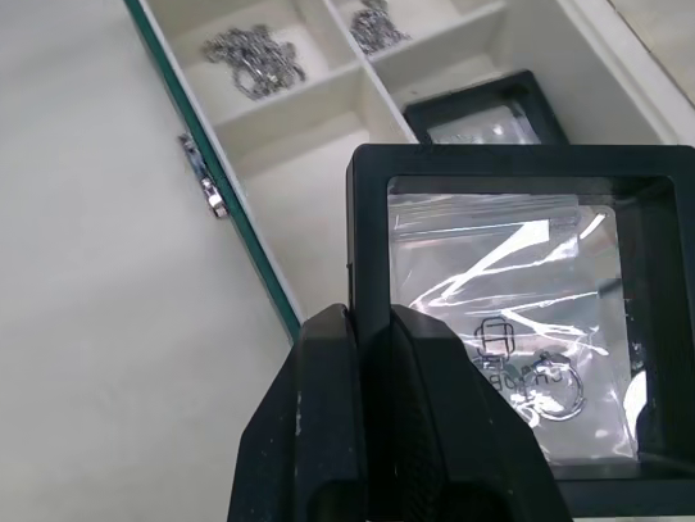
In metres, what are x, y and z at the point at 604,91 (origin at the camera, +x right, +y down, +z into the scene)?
(0.114, -0.075, 0.226)

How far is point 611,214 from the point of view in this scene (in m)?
0.113

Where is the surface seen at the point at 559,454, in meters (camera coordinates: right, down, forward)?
(0.043, 0.039, 0.102)

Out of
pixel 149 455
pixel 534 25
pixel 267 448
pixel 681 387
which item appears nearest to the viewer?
pixel 267 448

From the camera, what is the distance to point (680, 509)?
90mm

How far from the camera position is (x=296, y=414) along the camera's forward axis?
0.064 m

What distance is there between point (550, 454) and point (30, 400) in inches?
8.21

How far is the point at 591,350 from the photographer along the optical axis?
0.349 feet

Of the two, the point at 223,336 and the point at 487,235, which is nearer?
the point at 487,235

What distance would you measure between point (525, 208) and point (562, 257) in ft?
0.043

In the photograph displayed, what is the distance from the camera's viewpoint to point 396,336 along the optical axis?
88 mm

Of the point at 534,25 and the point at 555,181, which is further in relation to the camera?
the point at 534,25

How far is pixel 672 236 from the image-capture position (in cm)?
10.4

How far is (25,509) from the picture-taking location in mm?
196

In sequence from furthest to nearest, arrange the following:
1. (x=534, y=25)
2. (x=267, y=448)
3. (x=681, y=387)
(x=534, y=25), (x=681, y=387), (x=267, y=448)

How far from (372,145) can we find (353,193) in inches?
0.43

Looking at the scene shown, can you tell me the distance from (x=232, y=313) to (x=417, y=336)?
155 millimetres

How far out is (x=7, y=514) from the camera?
0.641 ft

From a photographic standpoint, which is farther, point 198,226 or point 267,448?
point 198,226

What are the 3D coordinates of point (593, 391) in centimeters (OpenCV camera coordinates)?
(5.1, 2.7, 10.5)

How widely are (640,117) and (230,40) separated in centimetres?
19.7

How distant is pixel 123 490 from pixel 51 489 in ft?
0.098

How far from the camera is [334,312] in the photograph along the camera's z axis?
9.6 centimetres
